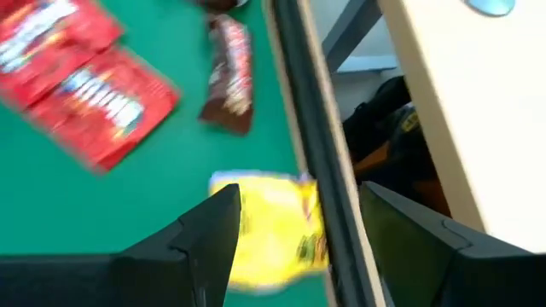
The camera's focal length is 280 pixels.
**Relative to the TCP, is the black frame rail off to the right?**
Yes.

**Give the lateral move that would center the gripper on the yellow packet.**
Left: 12 millimetres.

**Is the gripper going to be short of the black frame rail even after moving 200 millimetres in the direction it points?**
No.

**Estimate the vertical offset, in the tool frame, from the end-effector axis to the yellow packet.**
Down: 54 millimetres.

